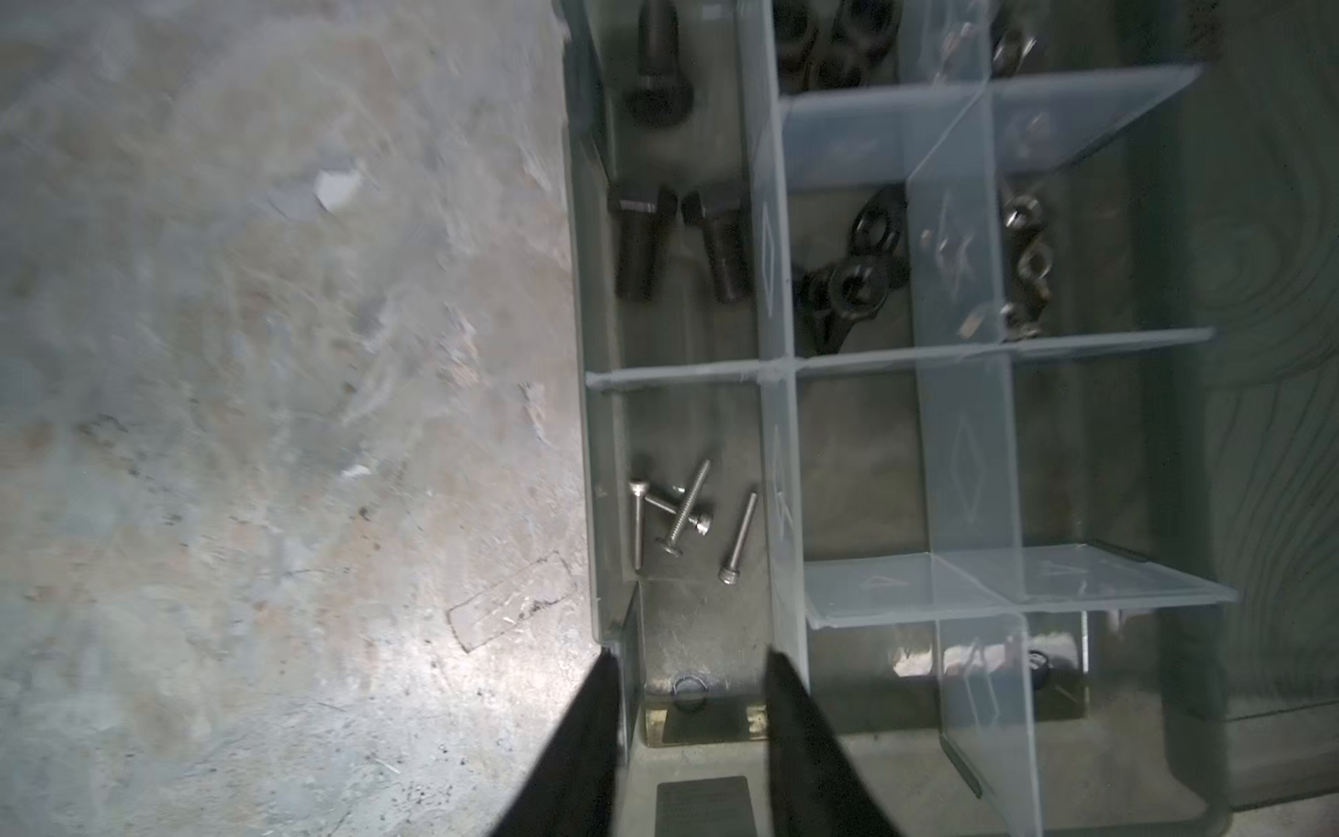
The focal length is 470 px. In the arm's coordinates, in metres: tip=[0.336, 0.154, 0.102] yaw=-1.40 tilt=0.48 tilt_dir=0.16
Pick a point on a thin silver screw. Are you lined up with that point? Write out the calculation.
Thin silver screw: at (639, 486)
Spot straight below the gripper: (677, 551)
Offset right in the image ≈ -0.015 m
Offset up in the image ≈ 0.025 m
Image right, in the arm's axes = (cos(yaw), sin(yaw)) = (cos(-1.40), sin(-1.40)) = (0.170, -0.985)
Image up, in the arm's axes = (-sin(yaw), cos(yaw)) = (0.985, 0.170)
Move = offset right · image right + offset up · image up = -0.015 · (0.170, -0.985) + 0.025 · (0.985, 0.170) = (0.022, 0.019) m
Goal = tip + move = (0.336, 0.154) + (0.022, 0.019) = (0.358, 0.173) m
Length of the move = √(0.022² + 0.019²) = 0.029 m
Lined up (within 0.02 m)? 0.029 ≥ 0.02, so no
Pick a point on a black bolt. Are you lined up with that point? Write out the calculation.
Black bolt: at (713, 207)
Spot straight below the gripper: (677, 551)
Offset right in the image ≈ 0.013 m
Offset up in the image ≈ 0.124 m
Image right, in the arm's axes = (cos(yaw), sin(yaw)) = (cos(-1.40), sin(-1.40)) = (0.170, -0.985)
Image up, in the arm's axes = (-sin(yaw), cos(yaw)) = (0.985, 0.170)
Move = offset right · image right + offset up · image up = 0.013 · (0.170, -0.985) + 0.124 · (0.985, 0.170) = (0.124, 0.008) m
Goal = tip + move = (0.336, 0.154) + (0.124, 0.008) = (0.460, 0.162) m
Length of the move = √(0.124² + 0.008²) = 0.124 m
Lined up (within 0.02 m)? 0.124 ≥ 0.02, so no
